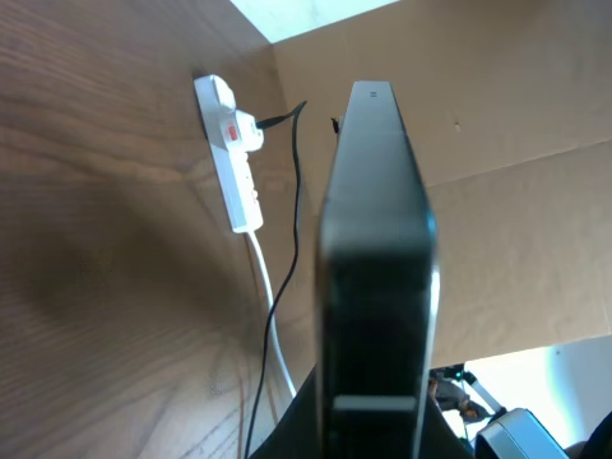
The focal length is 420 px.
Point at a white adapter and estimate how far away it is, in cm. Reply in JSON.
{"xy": [233, 133], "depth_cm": 51.5}
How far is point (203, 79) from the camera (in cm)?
52.8
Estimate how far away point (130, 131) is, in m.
0.38
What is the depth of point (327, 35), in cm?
94.9
